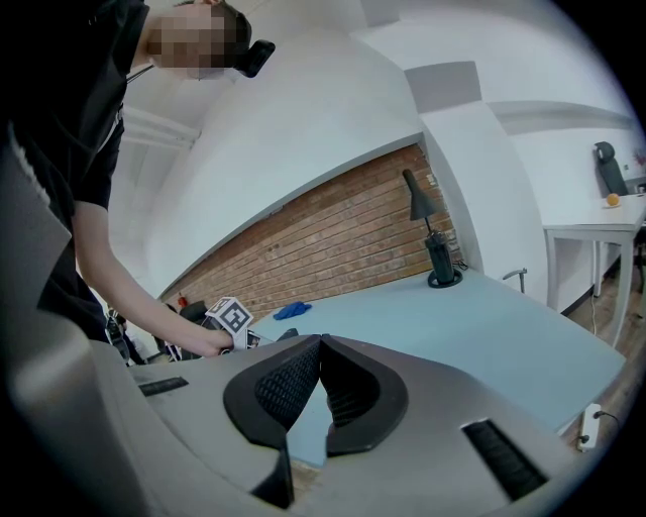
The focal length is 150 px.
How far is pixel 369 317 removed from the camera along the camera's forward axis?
1.698 feet

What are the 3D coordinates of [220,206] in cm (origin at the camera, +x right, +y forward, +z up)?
(-83.4, 107.2, 41.3)

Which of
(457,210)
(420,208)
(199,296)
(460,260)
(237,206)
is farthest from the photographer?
(199,296)

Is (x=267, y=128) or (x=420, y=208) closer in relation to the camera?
(x=420, y=208)

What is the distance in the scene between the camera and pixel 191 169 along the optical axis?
1.22m

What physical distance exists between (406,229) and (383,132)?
0.51 m

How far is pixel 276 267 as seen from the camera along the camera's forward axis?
1092mm

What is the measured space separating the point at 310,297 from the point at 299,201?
25.31 inches

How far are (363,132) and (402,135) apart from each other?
0.621 ft

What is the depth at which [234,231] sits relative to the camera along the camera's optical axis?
41.86 inches

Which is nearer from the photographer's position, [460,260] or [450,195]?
[450,195]

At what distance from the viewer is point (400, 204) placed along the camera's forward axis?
74.3 centimetres

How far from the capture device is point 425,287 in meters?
0.56

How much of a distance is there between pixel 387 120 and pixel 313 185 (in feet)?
1.72

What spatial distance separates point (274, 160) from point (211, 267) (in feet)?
4.27

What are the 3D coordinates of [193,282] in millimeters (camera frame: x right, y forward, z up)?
(-1760, 1691, -338)

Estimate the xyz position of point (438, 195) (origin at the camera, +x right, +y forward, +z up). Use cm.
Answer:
(60.8, 66.2, 32.7)

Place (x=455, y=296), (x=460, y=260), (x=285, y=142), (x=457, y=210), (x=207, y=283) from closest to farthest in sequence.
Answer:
(x=455, y=296)
(x=457, y=210)
(x=460, y=260)
(x=285, y=142)
(x=207, y=283)

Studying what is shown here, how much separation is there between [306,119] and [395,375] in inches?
43.26

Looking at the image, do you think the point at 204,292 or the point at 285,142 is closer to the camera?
the point at 285,142

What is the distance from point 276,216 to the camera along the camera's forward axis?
103.4cm

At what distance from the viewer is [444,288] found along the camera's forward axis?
0.48m

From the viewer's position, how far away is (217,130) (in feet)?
3.36
